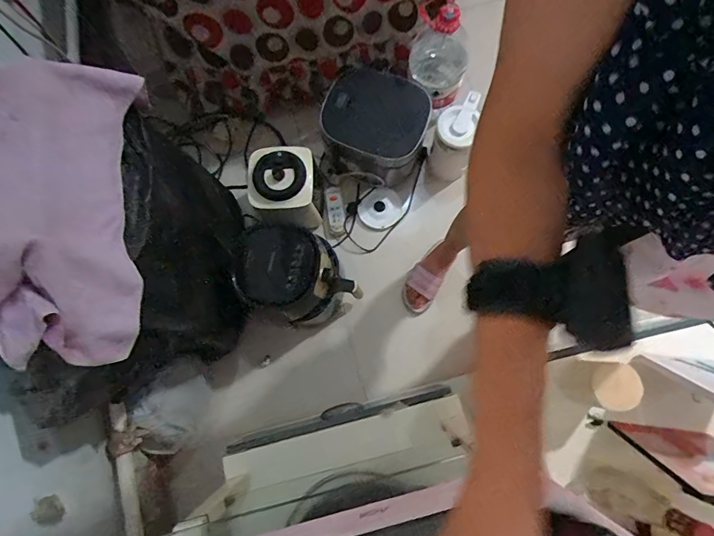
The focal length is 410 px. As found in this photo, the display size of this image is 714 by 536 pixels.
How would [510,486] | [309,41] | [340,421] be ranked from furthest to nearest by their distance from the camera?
1. [309,41]
2. [340,421]
3. [510,486]

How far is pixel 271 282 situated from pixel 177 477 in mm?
573

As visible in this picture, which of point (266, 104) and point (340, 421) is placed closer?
point (340, 421)

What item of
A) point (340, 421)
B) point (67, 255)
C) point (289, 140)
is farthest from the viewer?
point (289, 140)

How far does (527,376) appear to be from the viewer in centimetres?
25.7

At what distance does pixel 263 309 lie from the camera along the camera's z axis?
93.8 cm

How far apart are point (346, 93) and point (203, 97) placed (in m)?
0.414

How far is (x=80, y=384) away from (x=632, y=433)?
1001 mm

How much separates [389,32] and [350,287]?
26.31 inches

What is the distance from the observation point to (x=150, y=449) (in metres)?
1.009

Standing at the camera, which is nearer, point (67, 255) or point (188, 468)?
point (67, 255)

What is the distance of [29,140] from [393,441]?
0.810 metres

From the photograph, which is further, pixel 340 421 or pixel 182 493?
pixel 182 493

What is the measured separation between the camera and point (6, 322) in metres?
0.608

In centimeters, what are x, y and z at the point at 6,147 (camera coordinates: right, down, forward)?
(-48.7, -16.7, 56.7)

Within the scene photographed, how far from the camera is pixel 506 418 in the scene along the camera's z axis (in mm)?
252

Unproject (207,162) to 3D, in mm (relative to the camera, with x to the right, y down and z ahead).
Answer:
(-468, -331, 1279)

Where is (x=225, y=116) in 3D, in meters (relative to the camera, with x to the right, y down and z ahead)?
(-0.391, -0.451, 1.216)

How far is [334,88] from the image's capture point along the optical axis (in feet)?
3.666

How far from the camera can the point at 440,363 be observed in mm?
1153

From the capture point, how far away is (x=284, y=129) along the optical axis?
124.8 centimetres

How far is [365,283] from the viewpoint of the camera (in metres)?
1.254

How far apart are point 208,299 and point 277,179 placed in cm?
39.8
